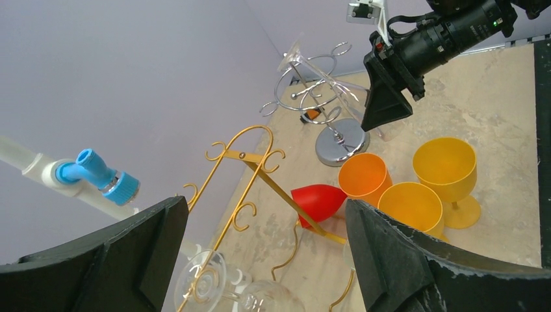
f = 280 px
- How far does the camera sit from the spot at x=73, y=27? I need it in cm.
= 54.5
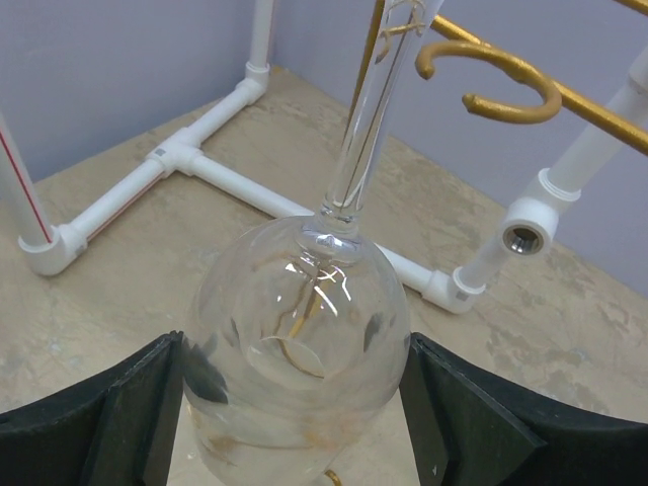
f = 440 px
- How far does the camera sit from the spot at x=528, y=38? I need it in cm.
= 48.6
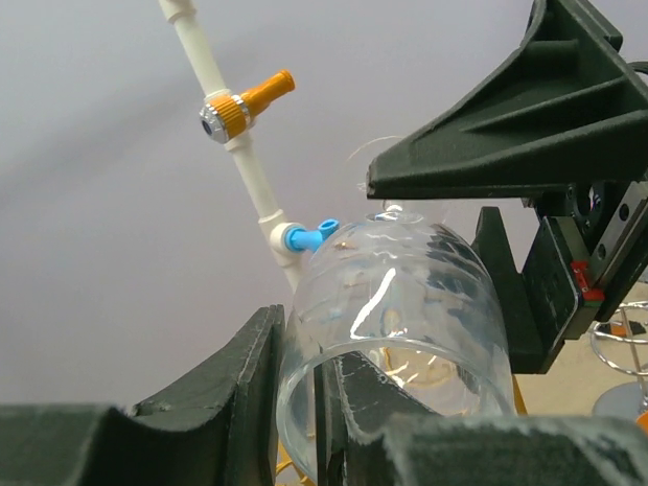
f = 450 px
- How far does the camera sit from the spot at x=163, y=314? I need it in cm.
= 70.3
